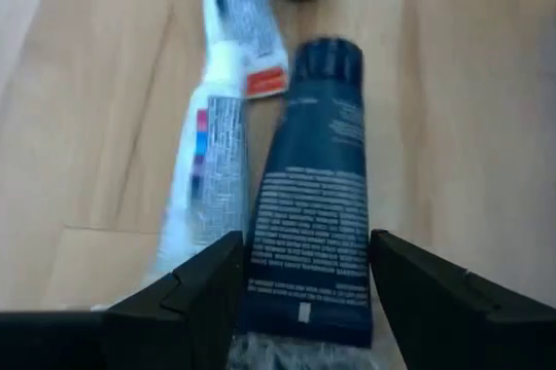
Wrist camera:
> how far is the dark blue tube at (x=314, y=206) off the gripper centerline, left or right?
right: 0.2 cm
> How far back from the lens is the dark blue tube at (x=314, y=206)?
approx. 10.1 cm
